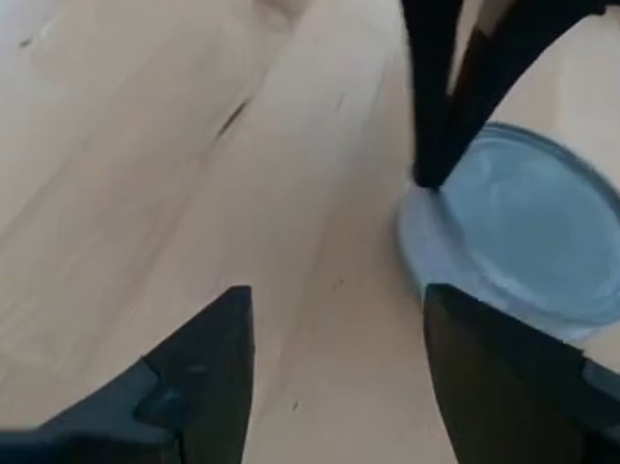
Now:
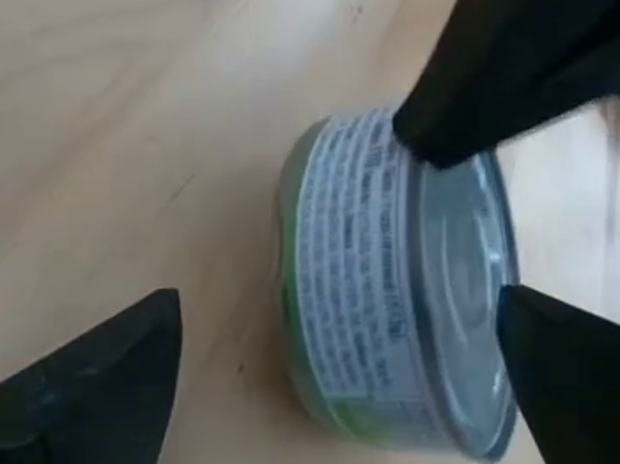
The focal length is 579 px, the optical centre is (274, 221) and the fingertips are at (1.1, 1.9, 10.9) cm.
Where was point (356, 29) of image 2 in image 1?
[342, 111]
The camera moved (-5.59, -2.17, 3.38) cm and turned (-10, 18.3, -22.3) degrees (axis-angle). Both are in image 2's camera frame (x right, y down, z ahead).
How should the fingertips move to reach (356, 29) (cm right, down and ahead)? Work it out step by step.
In image 1: (342, 111)
Lens distortion: small
With the camera's turn undone = (342, 111) rotated by (10, -18.3, 22.3) degrees = (218, 3)
Disparity in x = 218 − 356 = -138 px
Pixels from centre = 218 − 274 = -56 px
Depth = (focal length × move right − pixels from centre × move ahead) ÷ disparity = (579 × (-5.59) − (-56) × 3.38) ÷ (-138) = (-3236.61 − (-189.28)) ÷ (-138) = -3047.33 ÷ (-138) = 22.1 cm
Right of the camera = (x − centre x) × depth ÷ focal length = (356 − 274) × 22.1 ÷ 579 = 3.1 cm
Down from the camera = (y − centre y) × depth ÷ focal length = (29 − 221) × 22.1 ÷ 579 = -7.3 cm
Offset = (right, down, depth) − fingertips = (3.1, -7.3, 22.1) − (1.1, 1.9, 10.9) = (2.0, -9.2, 11.2) cm
Between the fingers? no
